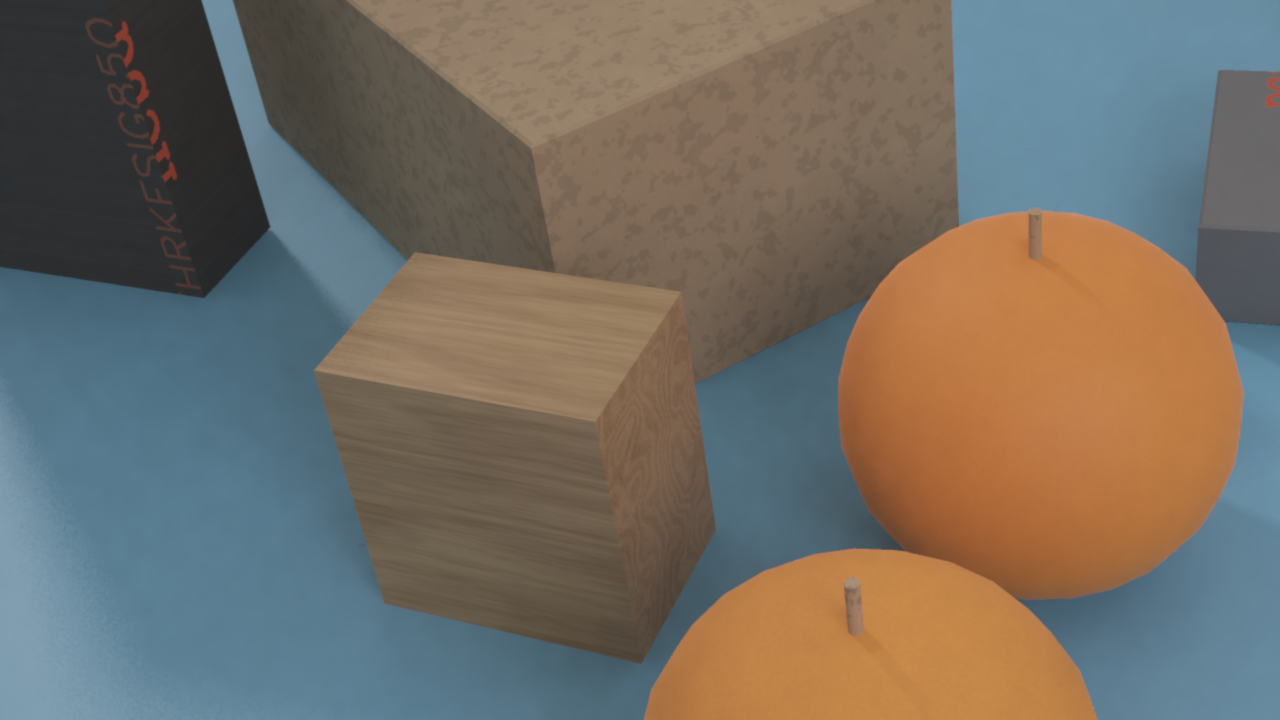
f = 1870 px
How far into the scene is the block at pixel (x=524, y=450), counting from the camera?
About 36 cm.

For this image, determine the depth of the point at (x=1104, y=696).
About 36 cm.

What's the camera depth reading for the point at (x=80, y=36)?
About 47 cm.

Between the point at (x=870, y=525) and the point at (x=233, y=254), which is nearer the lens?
The point at (x=870, y=525).

